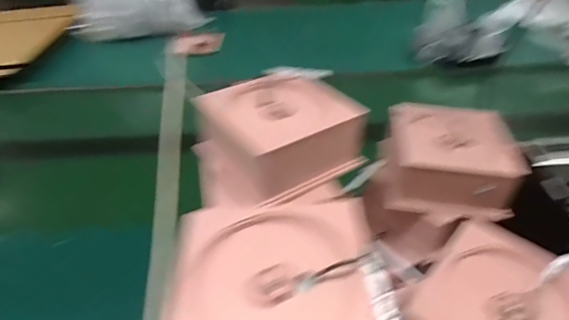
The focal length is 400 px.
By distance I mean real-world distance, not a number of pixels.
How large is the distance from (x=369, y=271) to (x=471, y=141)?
9.62 inches

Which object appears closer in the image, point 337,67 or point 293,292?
point 293,292

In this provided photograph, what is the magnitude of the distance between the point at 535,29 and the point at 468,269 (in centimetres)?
83.5

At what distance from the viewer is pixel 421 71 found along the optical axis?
85.0 centimetres

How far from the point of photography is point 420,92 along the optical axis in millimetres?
874

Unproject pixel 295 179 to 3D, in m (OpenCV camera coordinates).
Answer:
(0.009, 0.016, 0.325)

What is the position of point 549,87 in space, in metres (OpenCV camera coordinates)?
(0.548, -0.150, 0.820)

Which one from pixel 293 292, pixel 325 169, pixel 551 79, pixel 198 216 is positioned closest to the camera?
pixel 293 292

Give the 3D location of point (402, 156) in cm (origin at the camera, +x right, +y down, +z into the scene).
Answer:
(10.9, -0.3, 36.4)

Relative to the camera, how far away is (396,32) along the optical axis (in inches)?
33.71

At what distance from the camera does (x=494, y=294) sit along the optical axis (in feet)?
0.89

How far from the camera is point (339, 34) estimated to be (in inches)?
37.43

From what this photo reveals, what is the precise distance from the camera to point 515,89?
837 millimetres

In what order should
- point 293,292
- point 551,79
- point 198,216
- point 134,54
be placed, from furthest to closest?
point 134,54 > point 551,79 > point 198,216 > point 293,292

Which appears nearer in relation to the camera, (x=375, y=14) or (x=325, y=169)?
(x=325, y=169)

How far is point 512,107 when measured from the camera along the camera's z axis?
2.817ft

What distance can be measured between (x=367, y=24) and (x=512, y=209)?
617mm

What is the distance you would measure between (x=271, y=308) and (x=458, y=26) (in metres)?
0.80

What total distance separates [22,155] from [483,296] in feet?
2.44

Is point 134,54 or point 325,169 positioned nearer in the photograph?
point 325,169

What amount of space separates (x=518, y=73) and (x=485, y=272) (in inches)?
26.71

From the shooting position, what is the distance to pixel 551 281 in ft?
0.89

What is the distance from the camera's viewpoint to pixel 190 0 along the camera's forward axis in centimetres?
103.4
